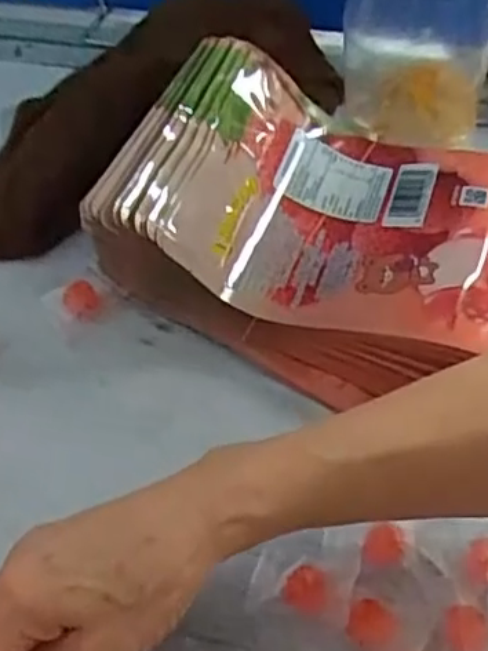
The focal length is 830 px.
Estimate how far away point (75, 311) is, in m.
0.493
